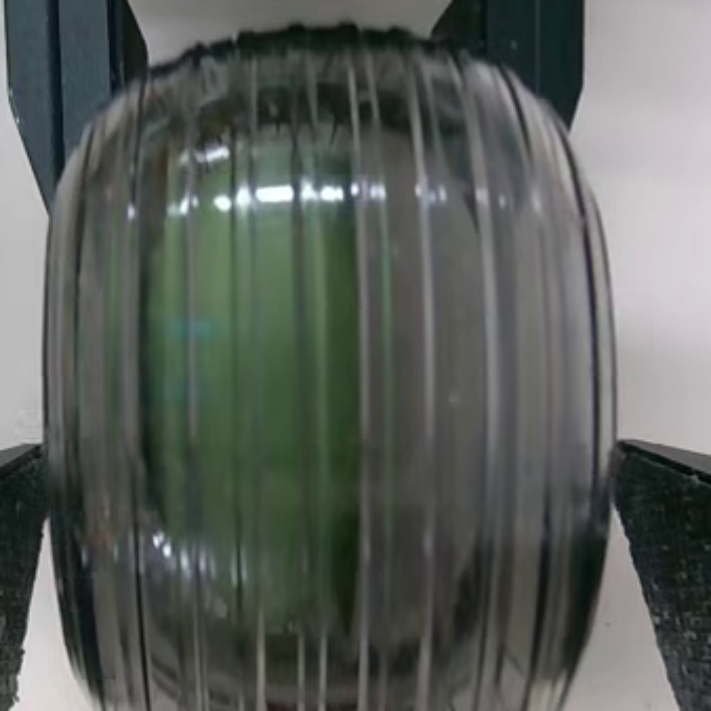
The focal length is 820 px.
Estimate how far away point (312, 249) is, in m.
0.07
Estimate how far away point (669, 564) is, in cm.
8.5
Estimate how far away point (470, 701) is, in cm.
8.3
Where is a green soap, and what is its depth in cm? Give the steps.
Pixel: (253, 442)
Opposite edges: (250, 188), (250, 613)
Span in pixels = 613 - 188 = 425 px
Physical span: about 4.1 cm
Distance = focal length * physical span / span in pixels = 820 * 4.1 / 425 = 7.9 cm
